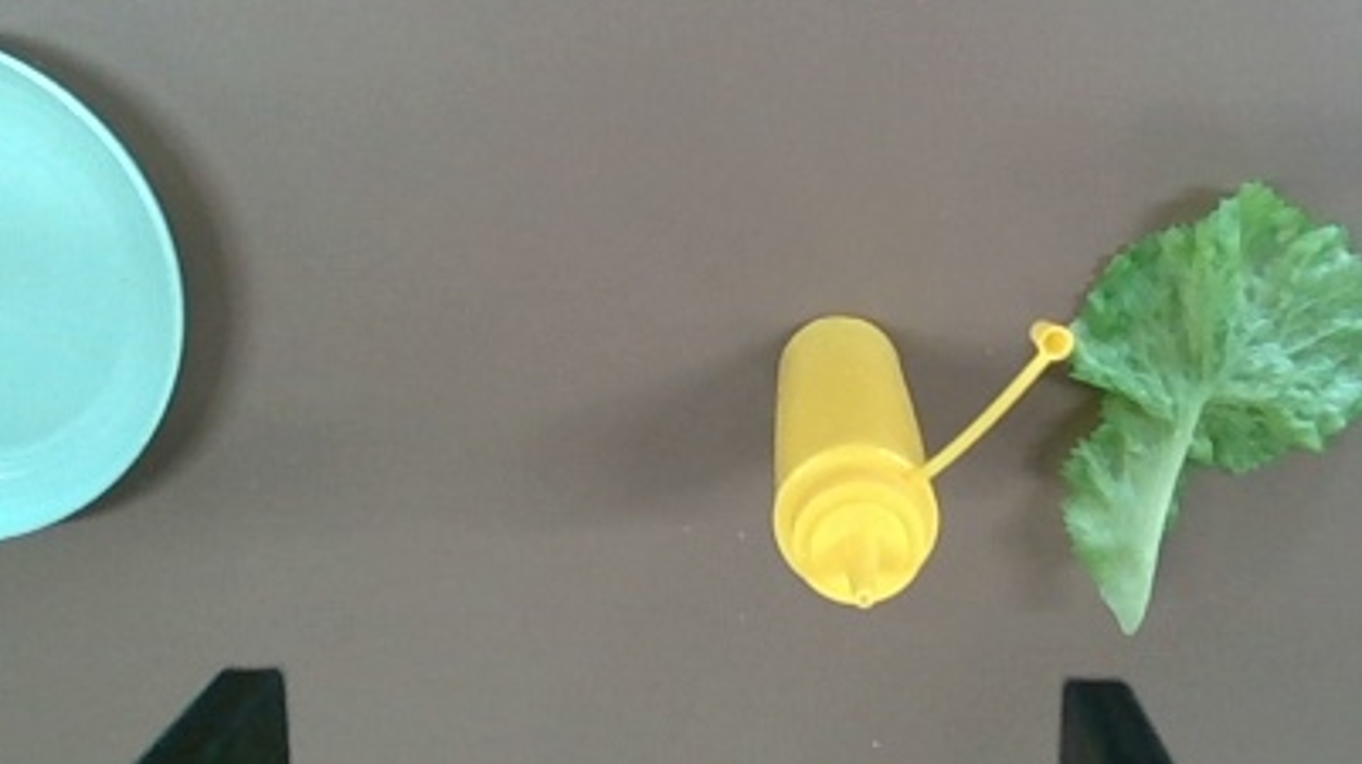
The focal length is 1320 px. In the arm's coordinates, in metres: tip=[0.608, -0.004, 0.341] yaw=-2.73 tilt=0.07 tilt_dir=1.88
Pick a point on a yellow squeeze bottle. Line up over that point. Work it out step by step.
Yellow squeeze bottle: at (850, 456)
Going straight down, the gripper lands at: (741, 219)
Offset right in the image ≈ 0.033 m
Offset up in the image ≈ -0.045 m
Image right, in the arm's axes = (cos(yaw), sin(yaw)) = (cos(-2.73), sin(-2.73)) = (-0.916, -0.400)
Image up, in the arm's axes = (-sin(yaw), cos(yaw)) = (0.400, -0.916)
Move = offset right × image right + offset up × image up = 0.033 × (-0.916, -0.400) + (-0.045) × (0.400, -0.916) = (-0.048, 0.028) m
New position = tip + move = (0.608, -0.004) + (-0.048, 0.028) = (0.560, 0.024) m
Length of the move = √((-0.048)² + 0.028²) = 0.056 m
Lined up already (within 0.02 m)? 0.056 ≥ 0.02, so no
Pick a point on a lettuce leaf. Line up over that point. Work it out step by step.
Lettuce leaf: at (1231, 354)
Going straight down, the gripper lands at: (741, 219)
Offset right in the image ≈ 0.183 m
Offset up in the image ≈ -0.050 m
Image right, in the arm's axes = (cos(yaw), sin(yaw)) = (cos(-2.73), sin(-2.73)) = (-0.916, -0.400)
Image up, in the arm's axes = (-sin(yaw), cos(yaw)) = (0.400, -0.916)
Move = offset right × image right + offset up × image up = 0.183 × (-0.916, -0.400) + (-0.050) × (0.400, -0.916) = (-0.188, -0.027) m
New position = tip + move = (0.608, -0.004) + (-0.188, -0.027) = (0.420, -0.031) m
Length of the move = √((-0.188)² + (-0.027)²) = 0.190 m
Lined up already (within 0.02 m)? 0.190 ≥ 0.02, so no
